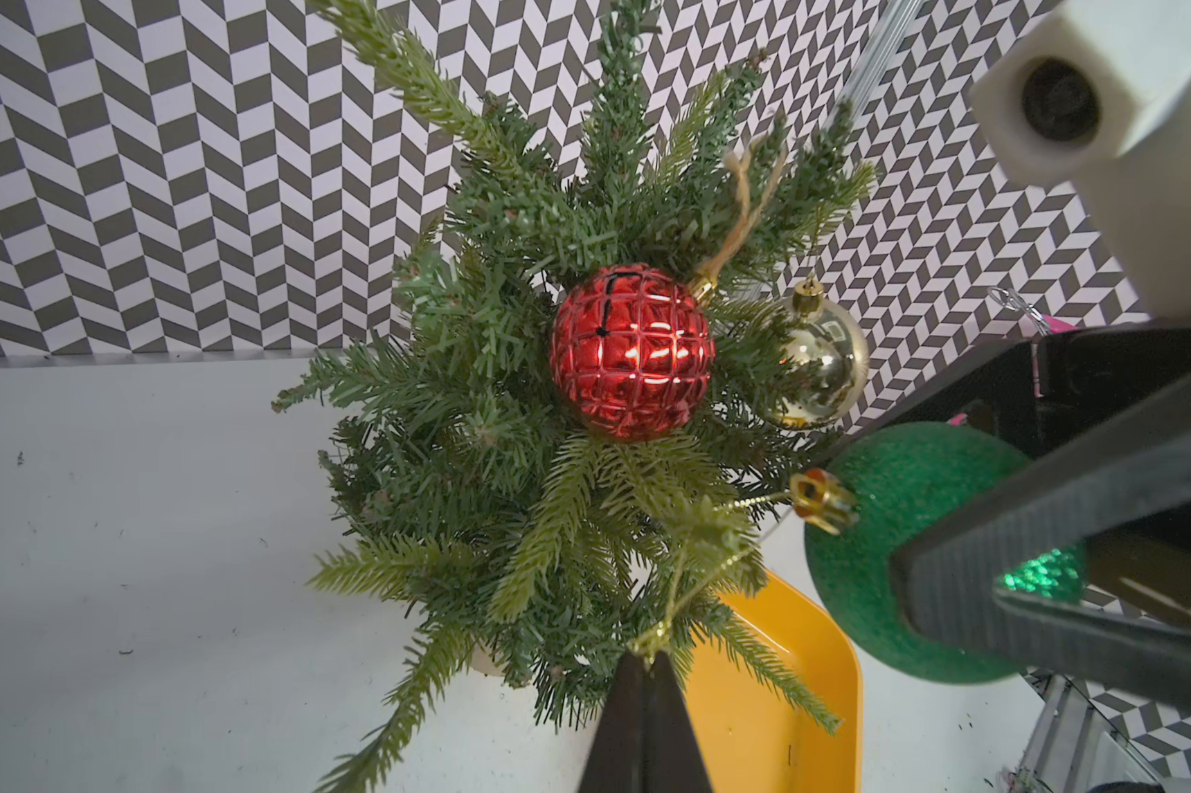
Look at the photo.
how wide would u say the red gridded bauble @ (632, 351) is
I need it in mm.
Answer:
51 millimeters
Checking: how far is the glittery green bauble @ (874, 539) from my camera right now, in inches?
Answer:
4.0 inches
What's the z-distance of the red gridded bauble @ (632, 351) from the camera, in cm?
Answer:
14.5 centimeters
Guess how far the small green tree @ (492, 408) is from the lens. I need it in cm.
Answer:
14.4 centimeters
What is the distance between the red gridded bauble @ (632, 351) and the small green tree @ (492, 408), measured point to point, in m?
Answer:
0.046 meters
